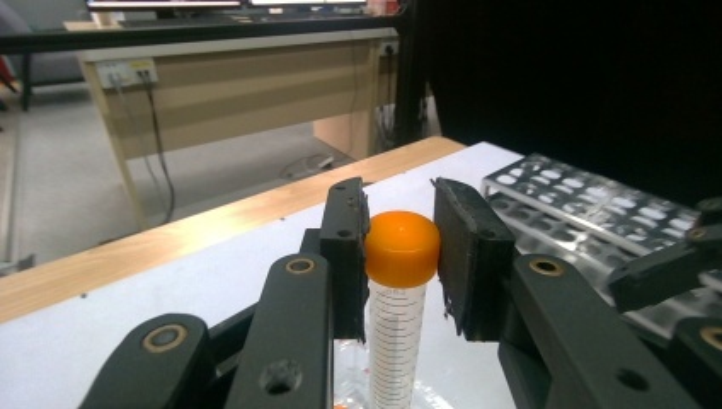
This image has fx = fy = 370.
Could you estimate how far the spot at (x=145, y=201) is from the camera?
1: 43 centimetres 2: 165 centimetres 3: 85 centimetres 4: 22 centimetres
2
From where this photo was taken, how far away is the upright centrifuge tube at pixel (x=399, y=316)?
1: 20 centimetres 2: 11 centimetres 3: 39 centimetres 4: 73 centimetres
2
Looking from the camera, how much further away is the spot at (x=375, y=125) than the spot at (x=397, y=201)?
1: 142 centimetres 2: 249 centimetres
1
